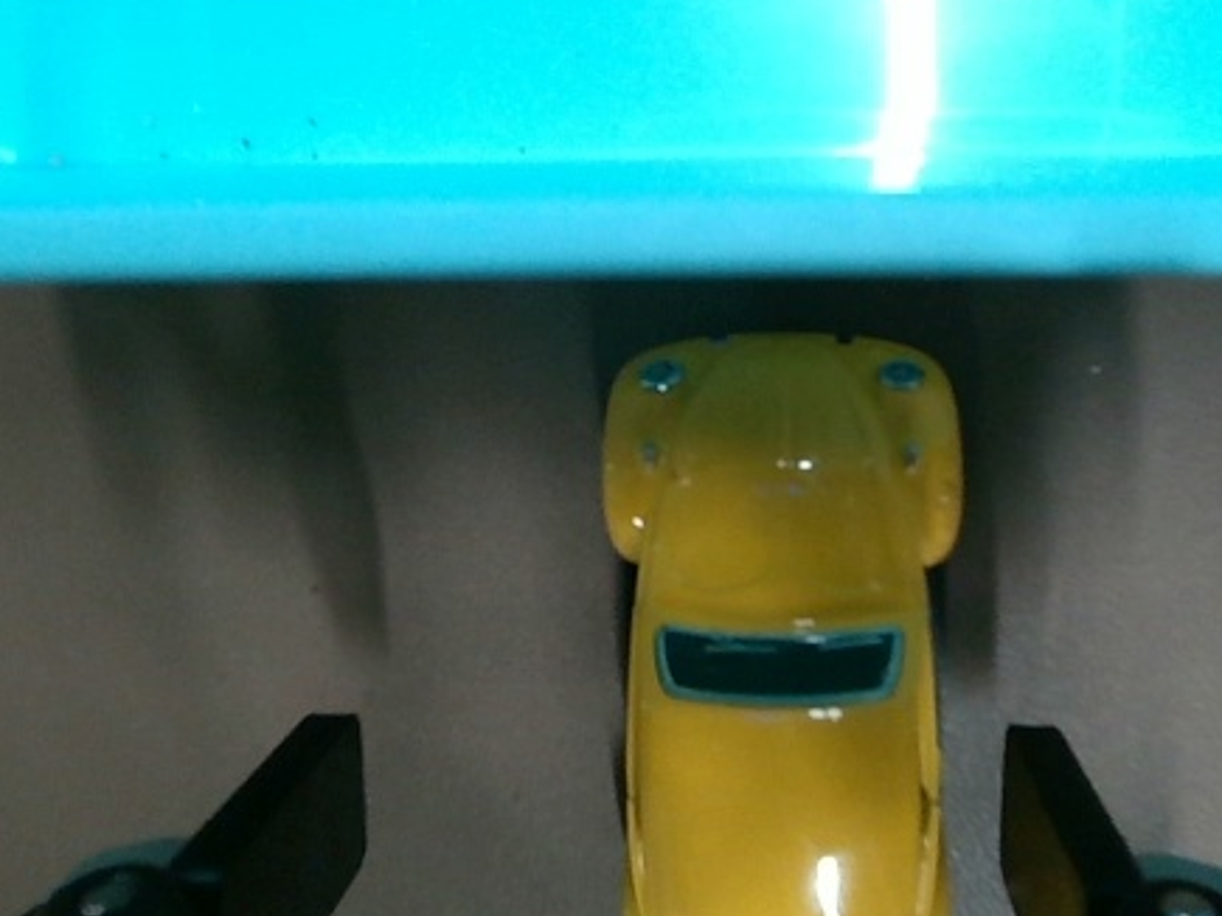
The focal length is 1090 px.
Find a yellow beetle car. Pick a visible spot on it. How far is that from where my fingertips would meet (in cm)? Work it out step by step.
Where the fingertips would meet: pixel (685, 786), depth ≈ 16.4 cm
Yellow beetle car: pixel (782, 701), depth ≈ 13.3 cm
Forward = object depth − fingertip depth = 13.3 − 16.4 = -3.1 cm
Right of the fingertips ≈ 1.4 cm
Down from the fingertips ≈ -2.2 cm
Straight-line distance = √(forward² + right² + down²) = √((-3.1)² + 1.4² + (-2.2)²) = 4.1 cm
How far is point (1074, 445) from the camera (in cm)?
16.3
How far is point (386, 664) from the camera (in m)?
0.173
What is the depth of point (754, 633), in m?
0.134
